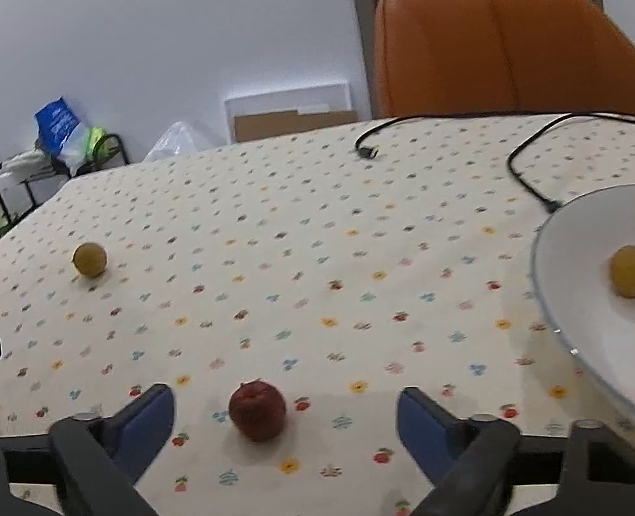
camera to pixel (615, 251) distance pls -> 23.4 centimeters
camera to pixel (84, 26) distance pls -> 158.8 centimeters
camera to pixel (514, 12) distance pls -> 60.9 centimeters
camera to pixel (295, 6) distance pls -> 150.1 centimeters
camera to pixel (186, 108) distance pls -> 173.7 centimeters
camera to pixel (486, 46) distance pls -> 60.7 centimeters
